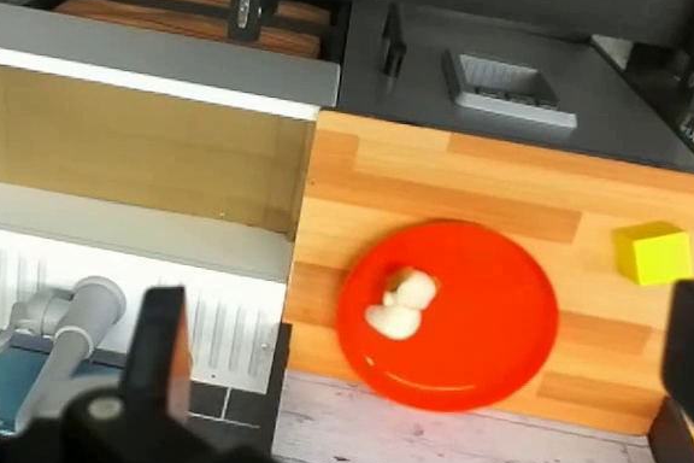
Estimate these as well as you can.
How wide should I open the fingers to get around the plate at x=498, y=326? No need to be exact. 0.19 metres or so.
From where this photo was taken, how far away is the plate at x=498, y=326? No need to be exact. I'd say 0.76 metres.
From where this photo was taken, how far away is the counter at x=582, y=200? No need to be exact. I'd estimate 0.72 metres.
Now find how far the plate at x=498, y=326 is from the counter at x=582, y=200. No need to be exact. About 0.13 metres apart.
